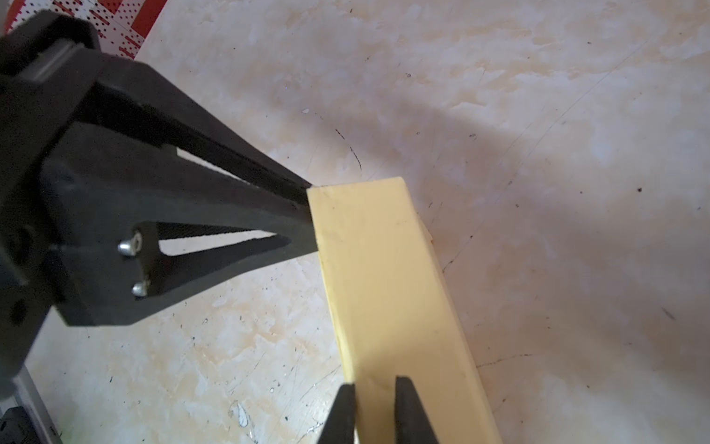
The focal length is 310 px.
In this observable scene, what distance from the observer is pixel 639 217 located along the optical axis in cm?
17.3

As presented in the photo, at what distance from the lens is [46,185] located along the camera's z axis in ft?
0.246

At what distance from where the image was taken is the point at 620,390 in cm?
16.0

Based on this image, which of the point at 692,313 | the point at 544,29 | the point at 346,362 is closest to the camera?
the point at 346,362

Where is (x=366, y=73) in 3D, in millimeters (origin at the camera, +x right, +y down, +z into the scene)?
(11, -123, 280)

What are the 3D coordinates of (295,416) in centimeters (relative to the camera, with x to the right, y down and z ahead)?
(-4.3, 13.3, 23.3)

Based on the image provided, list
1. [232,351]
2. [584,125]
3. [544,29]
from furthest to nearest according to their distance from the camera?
[232,351]
[544,29]
[584,125]

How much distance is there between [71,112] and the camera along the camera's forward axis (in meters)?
0.085

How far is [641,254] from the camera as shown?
16.9cm

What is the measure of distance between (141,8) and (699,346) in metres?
0.700

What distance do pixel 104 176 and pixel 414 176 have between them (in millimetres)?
192

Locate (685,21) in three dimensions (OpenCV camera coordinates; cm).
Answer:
(20.7, -11.7, 18.5)

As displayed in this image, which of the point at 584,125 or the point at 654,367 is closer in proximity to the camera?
the point at 654,367

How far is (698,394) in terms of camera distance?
14.7 centimetres

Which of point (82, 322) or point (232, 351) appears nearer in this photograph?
point (82, 322)

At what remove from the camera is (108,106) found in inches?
3.89

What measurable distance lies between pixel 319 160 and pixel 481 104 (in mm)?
138

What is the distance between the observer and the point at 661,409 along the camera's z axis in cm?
15.1

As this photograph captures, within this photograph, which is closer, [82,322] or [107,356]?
[82,322]

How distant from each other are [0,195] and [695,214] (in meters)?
0.275

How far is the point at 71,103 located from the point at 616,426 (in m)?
0.258

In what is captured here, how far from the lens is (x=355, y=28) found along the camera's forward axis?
0.298 meters

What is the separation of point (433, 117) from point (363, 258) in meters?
0.168
